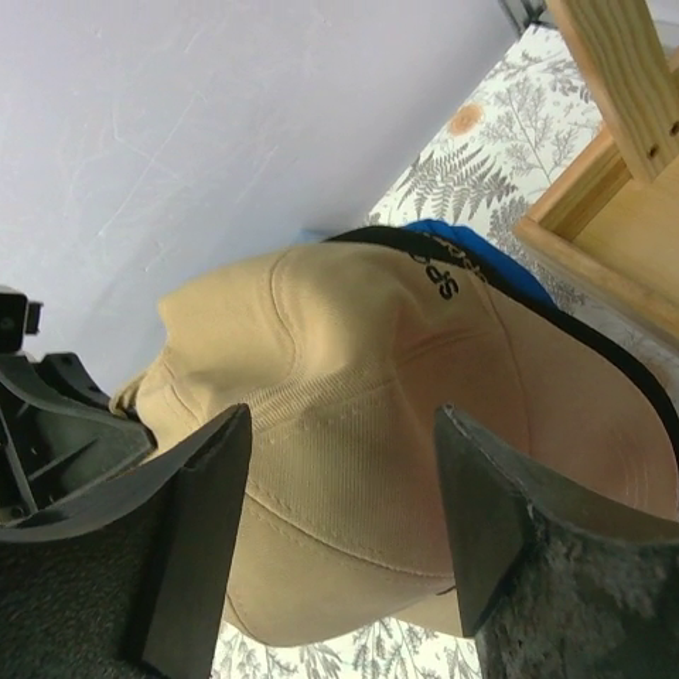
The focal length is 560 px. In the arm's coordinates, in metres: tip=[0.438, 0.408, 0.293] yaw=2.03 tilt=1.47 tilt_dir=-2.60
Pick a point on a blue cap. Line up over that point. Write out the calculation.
Blue cap: pixel (505, 266)
Going straight down, the gripper lands at: (639, 569)
Offset right in the picture ~ 0.008 m, after correcting for the viewing angle (in raw pixels, the point is left of the landing spot)
Offset up in the picture ~ 0.132 m
Picture right, in the arm's axes = (cos(yaw), sin(yaw)) = (cos(2.03), sin(2.03)) = (-0.443, 0.896)
Picture up, in the arm's axes = (-sin(yaw), cos(yaw)) = (-0.896, -0.443)
Move = offset right * picture right + offset up * picture up = 0.008 * (-0.443, 0.896) + 0.132 * (-0.896, -0.443) = (-0.122, -0.051) m
Goal = tip + move = (0.438, 0.408) + (-0.122, -0.051) = (0.316, 0.357) m
Length of the move = sqrt((-0.122)**2 + (-0.051)**2) = 0.132 m
Lined up already (within 0.02 m)? 0.132 >= 0.02, so no
